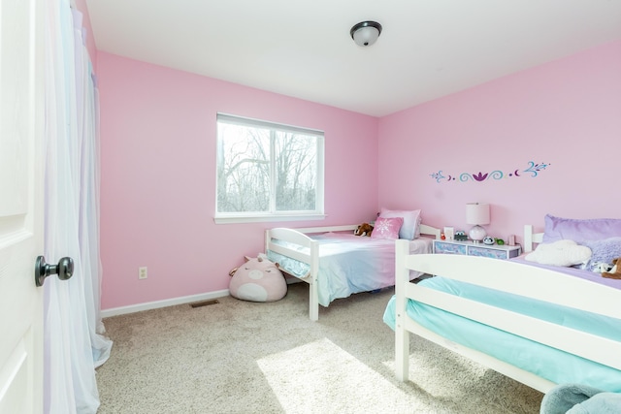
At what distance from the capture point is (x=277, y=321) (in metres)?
2.52

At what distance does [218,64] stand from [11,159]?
2621 millimetres

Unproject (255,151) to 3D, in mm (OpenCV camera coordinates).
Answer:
(-644, -649, 3484)

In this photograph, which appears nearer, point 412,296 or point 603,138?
point 412,296

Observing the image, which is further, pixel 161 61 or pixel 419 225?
pixel 419 225

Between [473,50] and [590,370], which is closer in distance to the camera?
[590,370]

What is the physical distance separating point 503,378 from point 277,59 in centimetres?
290

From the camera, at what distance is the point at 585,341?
1.04 m

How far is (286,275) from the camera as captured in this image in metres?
3.55

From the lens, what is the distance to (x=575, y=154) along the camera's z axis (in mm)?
2627

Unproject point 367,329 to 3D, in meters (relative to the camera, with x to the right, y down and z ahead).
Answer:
(0.46, 0.98, 2.38)

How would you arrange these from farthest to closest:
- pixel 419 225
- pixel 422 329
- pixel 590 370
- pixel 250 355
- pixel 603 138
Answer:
pixel 419 225 > pixel 603 138 > pixel 250 355 > pixel 422 329 > pixel 590 370

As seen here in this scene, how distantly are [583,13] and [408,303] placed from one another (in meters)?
2.34

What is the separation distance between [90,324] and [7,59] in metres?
1.81

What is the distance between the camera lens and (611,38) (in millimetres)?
2371

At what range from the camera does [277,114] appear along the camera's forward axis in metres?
3.52

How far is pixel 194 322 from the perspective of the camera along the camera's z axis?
2.48 meters

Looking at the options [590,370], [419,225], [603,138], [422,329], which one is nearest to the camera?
[590,370]

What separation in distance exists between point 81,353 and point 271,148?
2661mm

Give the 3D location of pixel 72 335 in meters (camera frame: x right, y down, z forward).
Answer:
(-0.97, 0.53, 1.21)

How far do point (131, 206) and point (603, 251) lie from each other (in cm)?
371

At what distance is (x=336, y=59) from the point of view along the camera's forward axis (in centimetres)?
270

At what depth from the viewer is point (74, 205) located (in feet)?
3.68
